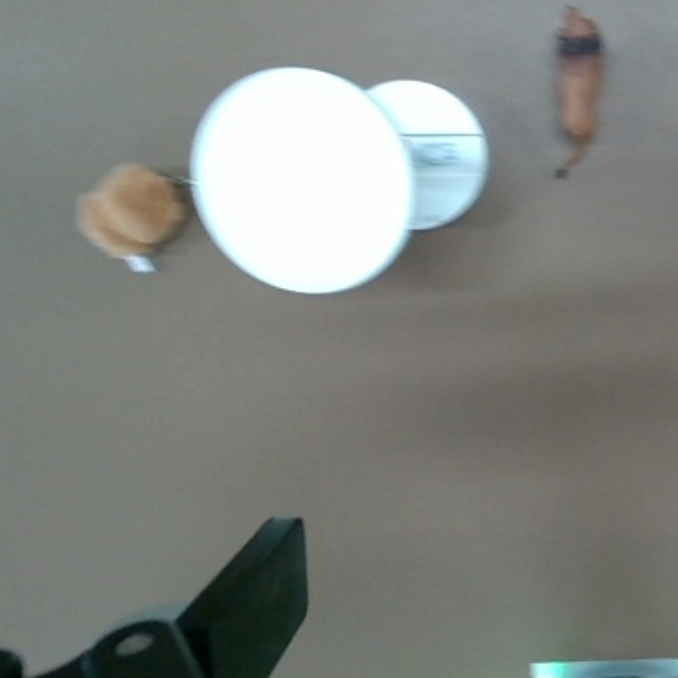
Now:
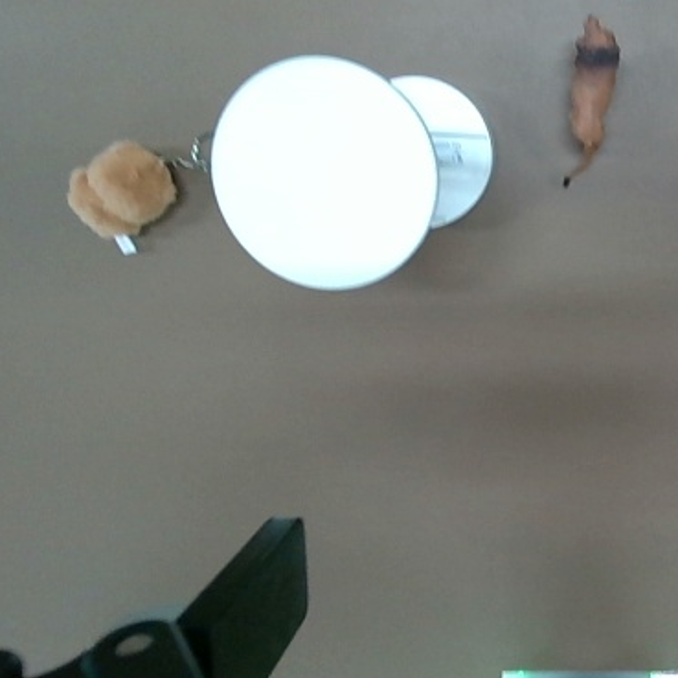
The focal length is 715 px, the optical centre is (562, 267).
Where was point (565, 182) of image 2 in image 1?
[559, 175]
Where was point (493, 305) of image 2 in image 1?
[497, 302]
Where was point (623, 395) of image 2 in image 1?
[633, 384]
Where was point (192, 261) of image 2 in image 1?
[201, 276]
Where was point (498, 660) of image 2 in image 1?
[528, 652]
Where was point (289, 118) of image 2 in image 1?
[264, 130]
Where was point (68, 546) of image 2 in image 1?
[106, 558]
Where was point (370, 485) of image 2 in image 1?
[389, 486]
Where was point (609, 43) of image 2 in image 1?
[589, 32]
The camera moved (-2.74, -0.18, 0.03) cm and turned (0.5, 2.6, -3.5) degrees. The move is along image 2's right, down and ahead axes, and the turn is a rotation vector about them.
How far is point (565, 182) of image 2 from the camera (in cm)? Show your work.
Same point in image 1: (559, 175)
Lens distortion: small
Corrected for the turn = (559, 175) rotated by (-0.5, -2.6, 3.5) degrees = (532, 180)
Parallax in x = 532 - 565 = -33 px
Pixels from centre = 532 - 562 = -30 px
Depth = (focal length × move right - pixels from centre × move ahead) / parallax = (715 × (-2.74) - (-30) × 0.03) / (-33) = (-1959.1 - (-0.9)) / (-33) = -1958.2 / (-33) = 59.3 cm
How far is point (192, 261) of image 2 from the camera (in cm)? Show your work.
Same point in image 1: (201, 276)
Lens distortion: small
Corrected for the turn = (201, 276) rotated by (-0.5, -2.6, 3.5) degrees = (159, 259)
Parallax in x = 159 - 192 = -33 px
Pixels from centre = 159 - 562 = -403 px
Depth = (focal length × move right - pixels from centre × move ahead) / parallax = (715 × (-2.74) - (-403) × 0.03) / (-33) = (-1959.1 - (-12.09)) / (-33) = -1947.01 / (-33) = 59.0 cm
